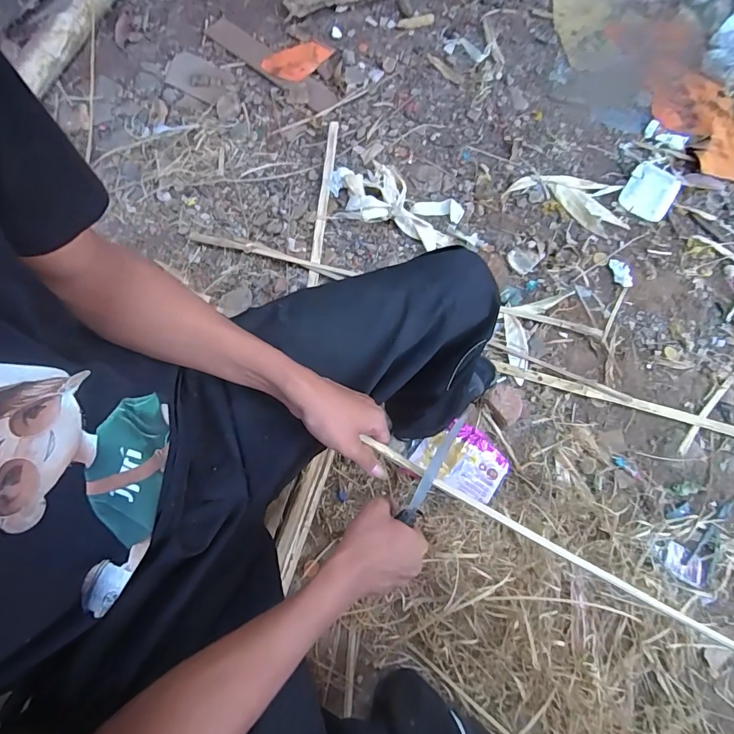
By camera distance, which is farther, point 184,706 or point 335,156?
point 335,156

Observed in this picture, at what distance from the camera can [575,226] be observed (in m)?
1.07

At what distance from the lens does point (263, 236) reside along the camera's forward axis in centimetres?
102.9

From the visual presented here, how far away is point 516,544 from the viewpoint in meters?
0.79

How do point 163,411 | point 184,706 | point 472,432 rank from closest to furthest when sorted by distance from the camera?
1. point 184,706
2. point 163,411
3. point 472,432

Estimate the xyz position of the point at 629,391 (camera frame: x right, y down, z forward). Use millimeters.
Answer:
(590, 54, 927)

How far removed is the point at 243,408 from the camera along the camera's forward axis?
42.3 cm

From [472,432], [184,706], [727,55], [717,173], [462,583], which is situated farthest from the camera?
[727,55]

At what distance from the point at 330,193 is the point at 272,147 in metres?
0.23

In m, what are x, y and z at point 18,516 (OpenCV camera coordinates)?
(-0.215, 0.092, 0.254)

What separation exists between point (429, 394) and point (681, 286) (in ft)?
2.85

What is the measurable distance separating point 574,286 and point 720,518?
22.49 inches

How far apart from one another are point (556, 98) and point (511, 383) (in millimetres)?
924

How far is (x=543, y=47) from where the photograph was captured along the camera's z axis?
1297mm

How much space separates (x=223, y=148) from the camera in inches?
44.04

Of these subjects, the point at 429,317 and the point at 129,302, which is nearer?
the point at 129,302

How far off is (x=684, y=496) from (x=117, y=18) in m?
1.96

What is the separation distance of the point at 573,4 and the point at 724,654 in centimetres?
181.0

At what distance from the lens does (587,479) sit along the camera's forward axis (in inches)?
33.61

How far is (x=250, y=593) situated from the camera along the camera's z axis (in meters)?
0.42

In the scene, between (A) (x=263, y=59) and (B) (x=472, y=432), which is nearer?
(B) (x=472, y=432)

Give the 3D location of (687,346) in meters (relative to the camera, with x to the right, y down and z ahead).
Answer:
(0.753, -0.049, 0.971)

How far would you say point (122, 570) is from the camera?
0.993 feet
